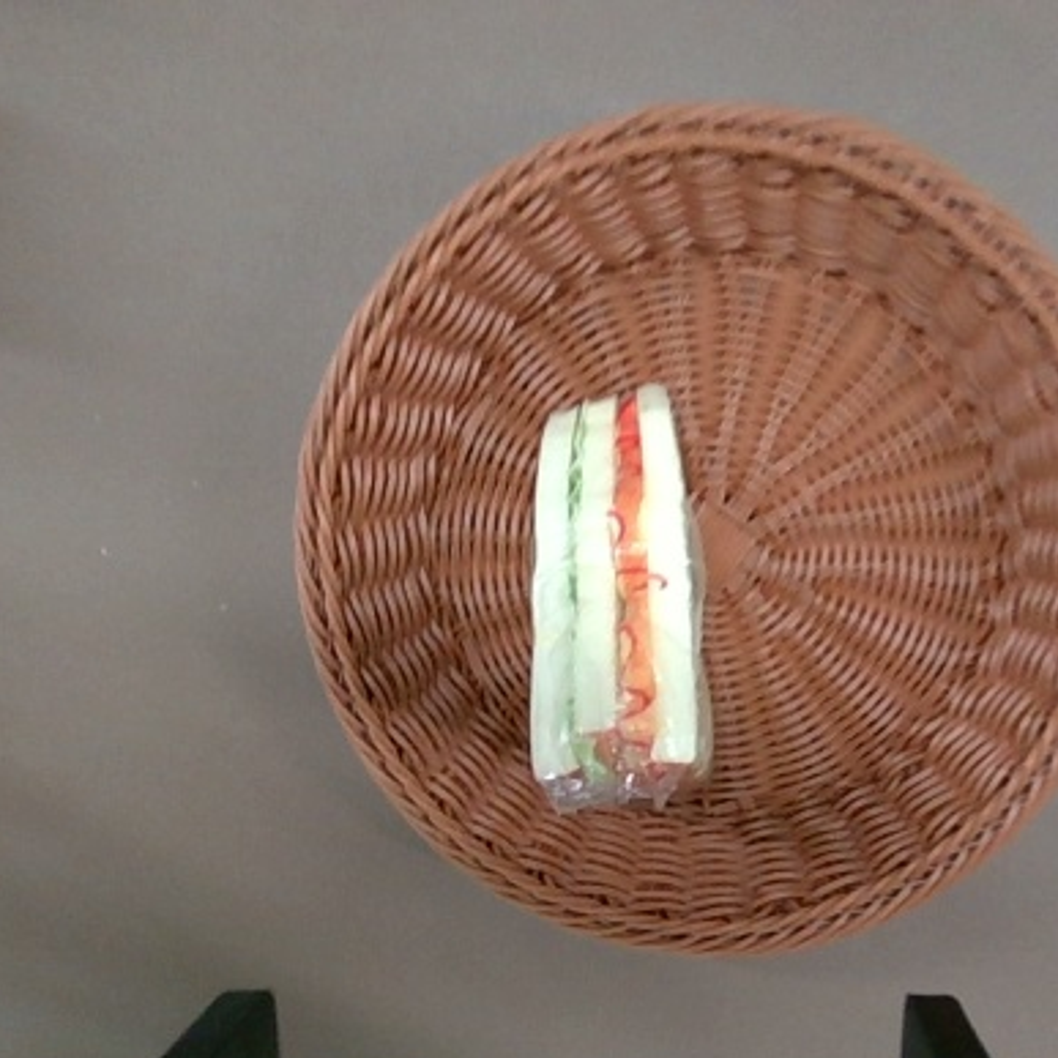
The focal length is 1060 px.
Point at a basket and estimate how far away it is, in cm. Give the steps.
Location: (909, 449)
Edges: (720, 105), (720, 950)
Size in the image = 950 − 105 = 845 px
True size ≈ 29.1 cm
Distance from the camera = focal length × true size ÷ size in the image = 1060 × 29.1 ÷ 845 = 36.5 cm
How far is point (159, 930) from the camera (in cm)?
45.6
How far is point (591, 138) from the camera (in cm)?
34.5
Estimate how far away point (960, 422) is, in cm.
39.8
